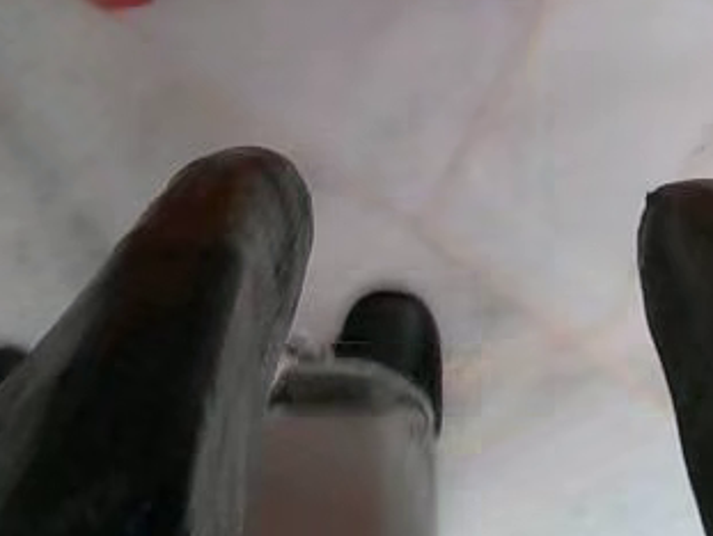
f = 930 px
I want to know how far the spot at x=102, y=163 is from the camera.
Options: 168.8 cm | 273.7 cm | 104.1 cm | 64.2 cm
-> 64.2 cm
What depth does the camera see the spot at x=620, y=88 at?
Options: 32.4 cm | 9.1 cm | 17.1 cm | 61.2 cm
-> 61.2 cm
Of the spot at x=246, y=53 and the spot at x=700, y=269, which is a longer way from the camera?
Options: the spot at x=700, y=269 | the spot at x=246, y=53
-> the spot at x=246, y=53
how much farther is the spot at x=12, y=19 compared to the spot at x=707, y=452
Options: 15.0 cm | 28.9 cm | 55.4 cm
-> 55.4 cm
